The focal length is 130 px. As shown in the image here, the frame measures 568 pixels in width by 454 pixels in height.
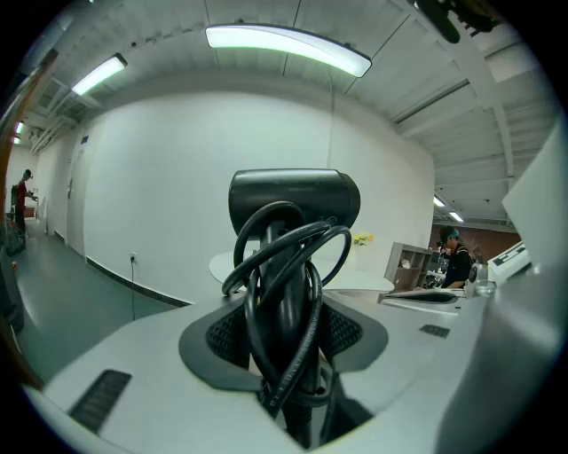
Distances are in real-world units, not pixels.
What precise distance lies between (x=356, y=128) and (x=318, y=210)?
1622 mm

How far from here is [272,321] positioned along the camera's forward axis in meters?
0.083

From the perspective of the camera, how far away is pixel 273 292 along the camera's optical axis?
0.281ft

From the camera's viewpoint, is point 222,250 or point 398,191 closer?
point 222,250

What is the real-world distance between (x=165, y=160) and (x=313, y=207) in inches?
58.08

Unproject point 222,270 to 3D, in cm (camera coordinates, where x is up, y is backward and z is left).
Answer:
(-20.7, -58.1, 28.9)

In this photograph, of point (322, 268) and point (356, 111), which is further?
point (356, 111)

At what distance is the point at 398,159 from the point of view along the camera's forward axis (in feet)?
4.025

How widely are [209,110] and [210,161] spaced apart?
55.9 cm

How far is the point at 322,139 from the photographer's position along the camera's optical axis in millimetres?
1086

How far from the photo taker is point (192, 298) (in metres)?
1.033

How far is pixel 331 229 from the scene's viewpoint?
0.333ft

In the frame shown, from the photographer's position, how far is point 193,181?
0.966 m

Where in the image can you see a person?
(455,252)

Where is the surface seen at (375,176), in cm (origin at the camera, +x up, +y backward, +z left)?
(52.6, -119.4, -96.2)

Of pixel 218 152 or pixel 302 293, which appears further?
pixel 218 152

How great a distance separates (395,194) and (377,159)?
0.454 meters

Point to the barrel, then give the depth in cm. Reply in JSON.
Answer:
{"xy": [294, 199], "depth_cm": 11.5}

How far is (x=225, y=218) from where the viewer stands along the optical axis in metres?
1.028
